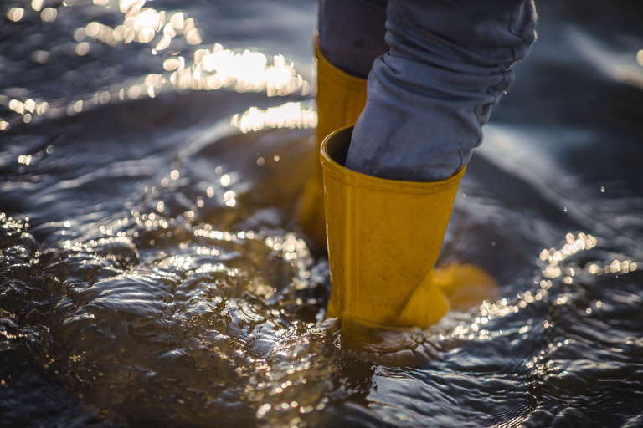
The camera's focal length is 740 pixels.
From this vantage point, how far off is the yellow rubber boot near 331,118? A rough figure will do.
around 0.68 meters
